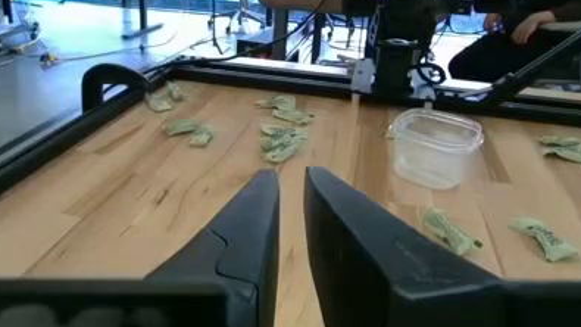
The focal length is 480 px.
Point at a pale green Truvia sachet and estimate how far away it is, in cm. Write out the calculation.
Position in the image: (528, 226)
Edges: (514, 218), (567, 258)
Span in the image = √((567 - 514)² + (258 - 218)²) = 66 px
Physical span ≈ 5.6 cm
Distance from the camera = focal length × physical span / span in the image = 480 × 5.6 / 66 = 40.7 cm
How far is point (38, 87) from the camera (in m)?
3.460
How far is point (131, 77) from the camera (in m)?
0.707
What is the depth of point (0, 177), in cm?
45.5
